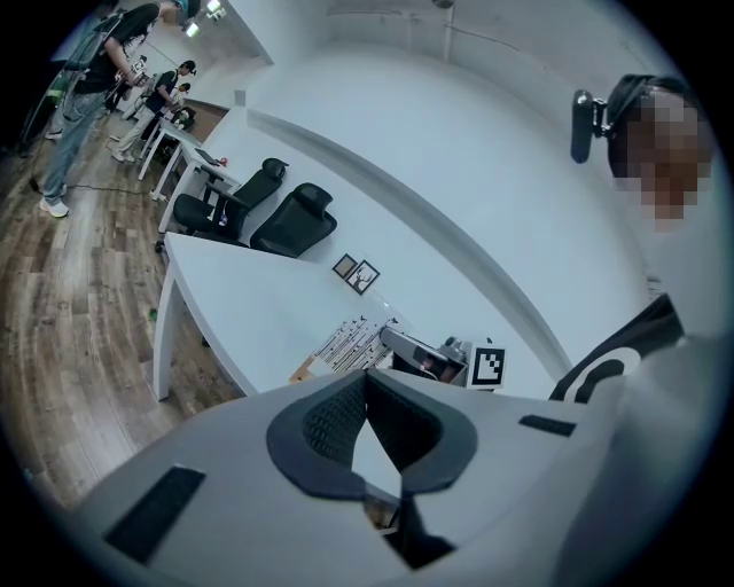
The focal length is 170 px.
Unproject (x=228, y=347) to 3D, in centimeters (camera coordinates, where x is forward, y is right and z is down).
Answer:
(21.6, -20.8, 8.8)

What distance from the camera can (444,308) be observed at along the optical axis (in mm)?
1085

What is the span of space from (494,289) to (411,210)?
0.786 meters

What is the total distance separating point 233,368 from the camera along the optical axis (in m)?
0.209

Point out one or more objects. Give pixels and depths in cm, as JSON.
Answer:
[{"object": "holder", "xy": [304, 370], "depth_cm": 25.9}, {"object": "card", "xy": [350, 343], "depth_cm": 26.2}]

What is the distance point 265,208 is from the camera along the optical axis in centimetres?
133.8

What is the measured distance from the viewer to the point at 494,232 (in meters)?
0.865

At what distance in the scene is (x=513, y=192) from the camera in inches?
32.49

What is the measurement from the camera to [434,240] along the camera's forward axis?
1085mm

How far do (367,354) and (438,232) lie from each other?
1066 mm

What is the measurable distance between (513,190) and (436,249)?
2.179ft

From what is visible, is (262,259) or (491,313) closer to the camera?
(262,259)

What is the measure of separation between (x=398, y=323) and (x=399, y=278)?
0.902 metres

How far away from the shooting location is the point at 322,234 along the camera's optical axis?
3.586 ft

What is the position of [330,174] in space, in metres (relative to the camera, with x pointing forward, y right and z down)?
(1.216, -0.279, -0.922)

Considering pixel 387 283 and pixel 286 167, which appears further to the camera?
pixel 286 167

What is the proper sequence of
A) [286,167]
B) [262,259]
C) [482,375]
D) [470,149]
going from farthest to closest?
1. [286,167]
2. [470,149]
3. [262,259]
4. [482,375]

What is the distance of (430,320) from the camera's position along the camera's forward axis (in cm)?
110.4
